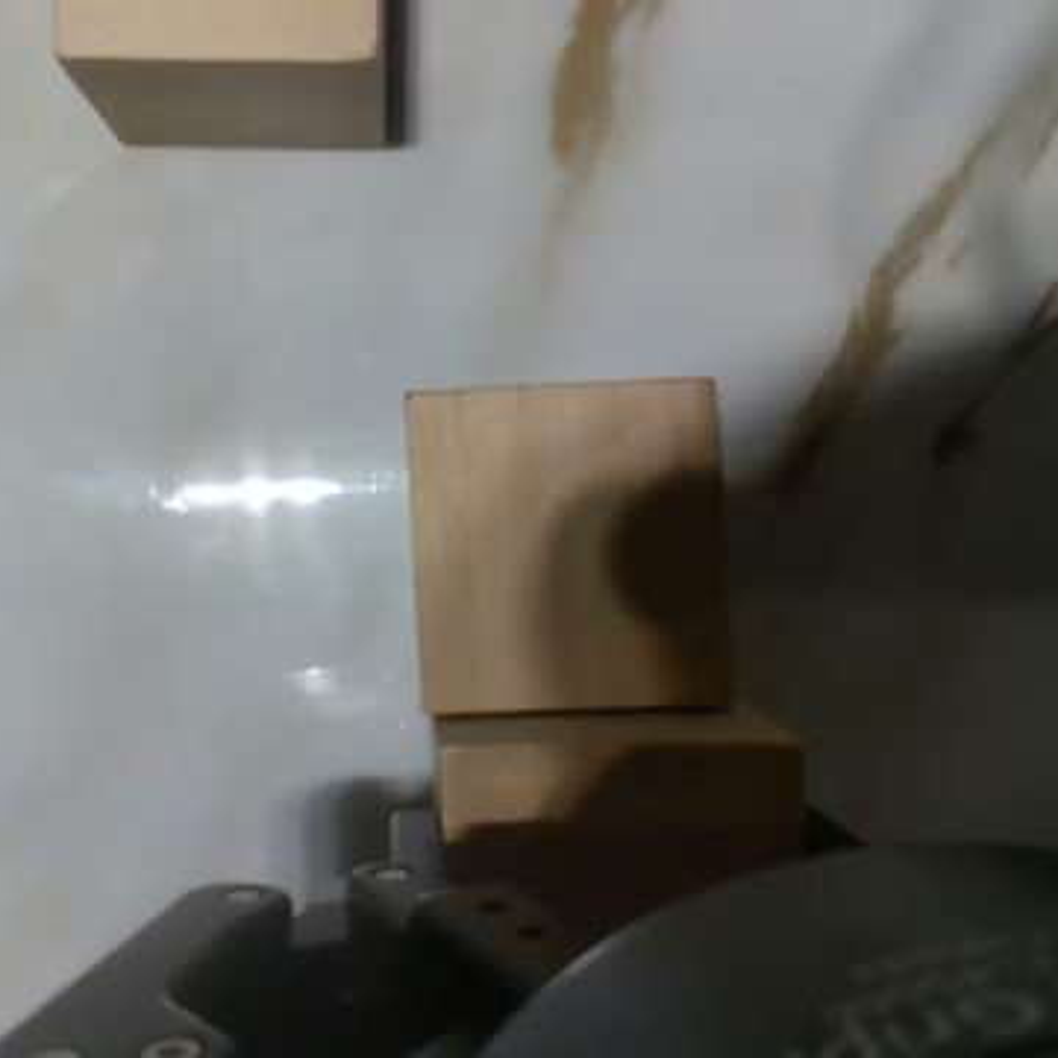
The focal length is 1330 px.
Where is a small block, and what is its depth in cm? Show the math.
Location: (565, 471)
Edges: (416, 557), (724, 542)
Size in pixels = √((724 − 416)² + (557 − 542)²) = 308 px
Physical size ≈ 4.7 cm
Distance = focal length × physical size / size in pixels = 1330 × 4.7 / 308 = 20.3 cm
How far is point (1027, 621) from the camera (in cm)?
24.9
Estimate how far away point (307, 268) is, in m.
0.252
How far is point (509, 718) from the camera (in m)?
0.205
